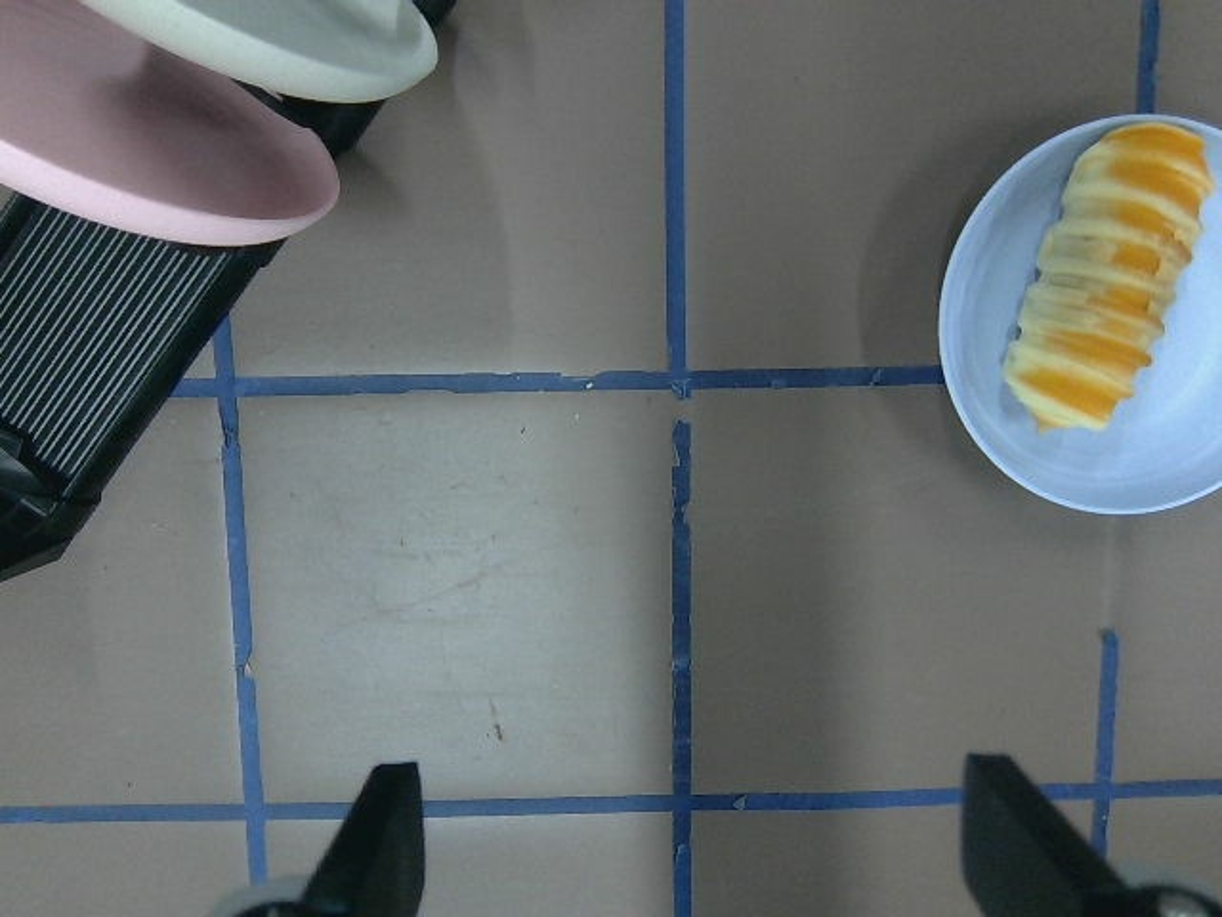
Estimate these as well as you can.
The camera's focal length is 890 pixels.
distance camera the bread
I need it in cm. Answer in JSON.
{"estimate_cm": 42.2}
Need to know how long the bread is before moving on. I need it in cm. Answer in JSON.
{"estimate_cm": 15.3}
